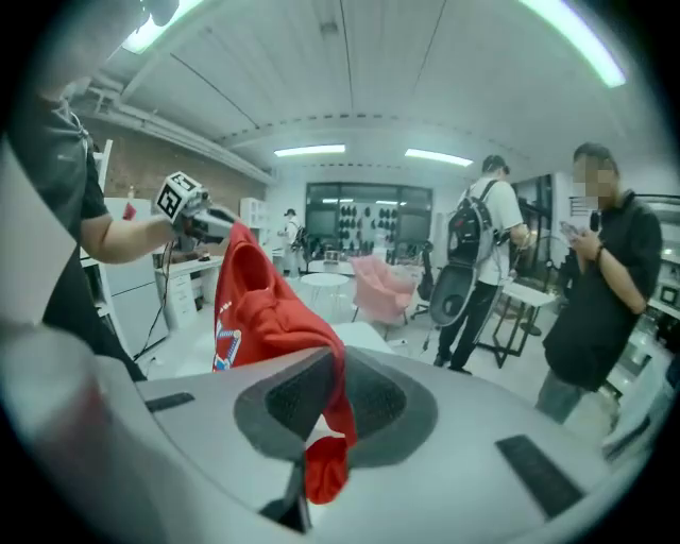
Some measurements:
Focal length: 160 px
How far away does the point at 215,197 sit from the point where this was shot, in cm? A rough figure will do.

The point at 215,197 sits about 240 cm away.

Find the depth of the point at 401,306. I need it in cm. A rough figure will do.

Maybe 163 cm.

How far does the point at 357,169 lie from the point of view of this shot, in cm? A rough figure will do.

Close to 377 cm.

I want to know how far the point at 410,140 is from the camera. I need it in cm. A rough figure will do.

Around 224 cm.

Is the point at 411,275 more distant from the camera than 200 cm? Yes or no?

yes

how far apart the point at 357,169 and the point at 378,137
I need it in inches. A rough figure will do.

60 in or so.

